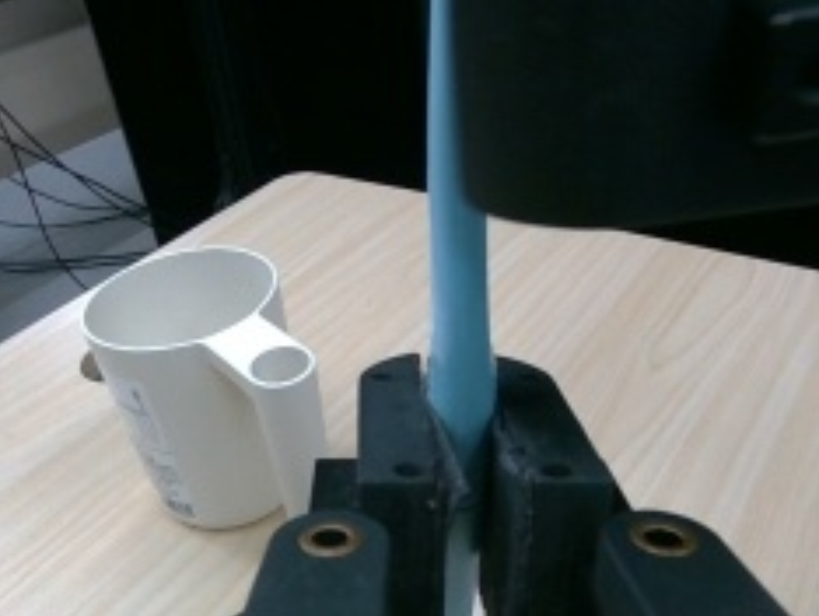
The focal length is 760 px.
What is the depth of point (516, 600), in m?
0.081
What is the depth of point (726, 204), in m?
0.056
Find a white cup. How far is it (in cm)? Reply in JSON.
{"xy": [190, 390], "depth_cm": 26.6}
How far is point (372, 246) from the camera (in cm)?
50.0
